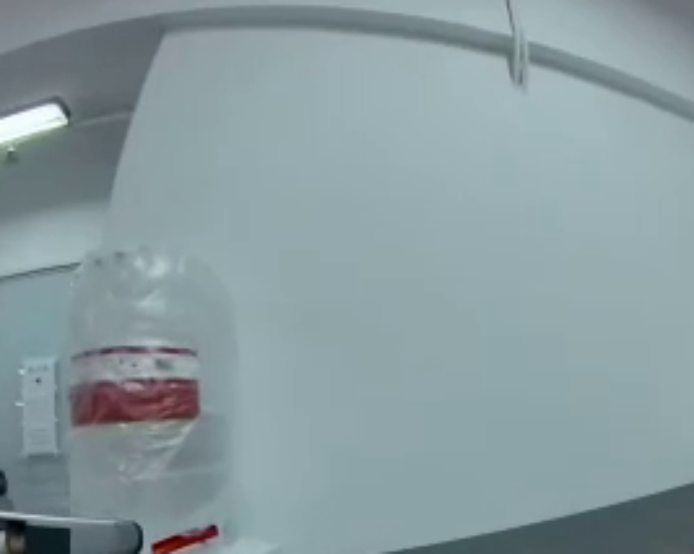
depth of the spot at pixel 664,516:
51.4 centimeters
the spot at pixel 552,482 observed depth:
71.9 centimeters
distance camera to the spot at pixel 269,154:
102.4 centimeters
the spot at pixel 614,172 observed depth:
104.2 centimeters
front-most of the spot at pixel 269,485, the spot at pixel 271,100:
the spot at pixel 269,485
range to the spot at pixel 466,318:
86.9 centimeters
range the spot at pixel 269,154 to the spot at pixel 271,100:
17.3 centimeters
